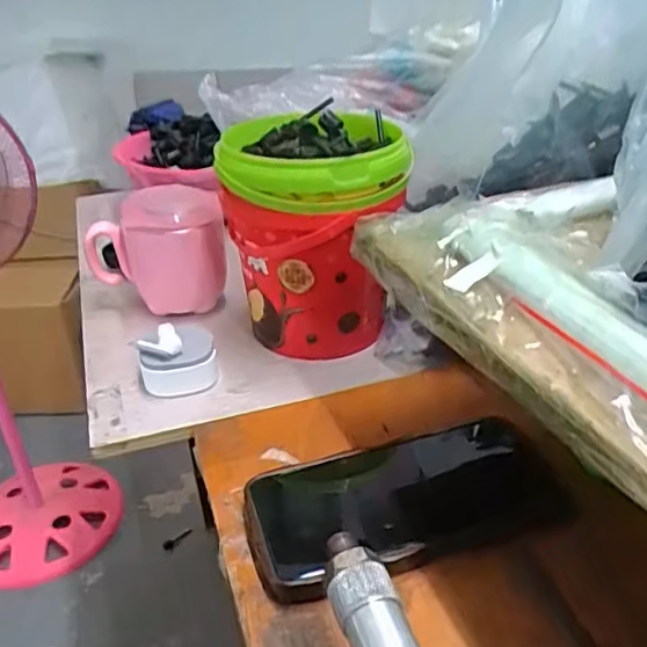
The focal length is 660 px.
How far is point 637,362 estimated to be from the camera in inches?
8.50

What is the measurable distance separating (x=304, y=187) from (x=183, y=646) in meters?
0.935

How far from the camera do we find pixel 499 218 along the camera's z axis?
12.61 inches

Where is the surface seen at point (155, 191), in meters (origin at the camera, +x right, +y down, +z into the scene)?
(-0.134, -0.105, 0.522)

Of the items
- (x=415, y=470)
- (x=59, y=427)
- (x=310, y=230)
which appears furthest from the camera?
(x=59, y=427)

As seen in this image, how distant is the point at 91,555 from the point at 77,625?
14.7cm

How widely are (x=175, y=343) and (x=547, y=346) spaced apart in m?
0.273

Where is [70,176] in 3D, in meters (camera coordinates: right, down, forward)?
(-0.585, -0.338, 1.512)

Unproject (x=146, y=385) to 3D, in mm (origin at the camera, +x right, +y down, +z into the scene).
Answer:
(-122, 43, 452)

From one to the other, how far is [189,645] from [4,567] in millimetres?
400

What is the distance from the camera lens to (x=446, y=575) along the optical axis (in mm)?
321

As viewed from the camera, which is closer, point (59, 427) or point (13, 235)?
point (13, 235)

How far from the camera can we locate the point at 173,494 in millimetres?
1325

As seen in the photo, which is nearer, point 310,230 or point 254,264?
point 310,230

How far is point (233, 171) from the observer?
0.434m

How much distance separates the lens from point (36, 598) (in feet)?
3.814

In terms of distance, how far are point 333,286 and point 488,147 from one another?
0.200 meters

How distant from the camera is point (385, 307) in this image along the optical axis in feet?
1.606

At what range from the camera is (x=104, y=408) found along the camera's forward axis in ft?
1.492

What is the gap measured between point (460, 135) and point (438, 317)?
273 millimetres

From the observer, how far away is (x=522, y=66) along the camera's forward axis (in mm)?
516

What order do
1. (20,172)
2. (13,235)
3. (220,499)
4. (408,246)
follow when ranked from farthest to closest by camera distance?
(13,235)
(20,172)
(220,499)
(408,246)

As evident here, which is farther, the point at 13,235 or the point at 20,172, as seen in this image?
the point at 13,235
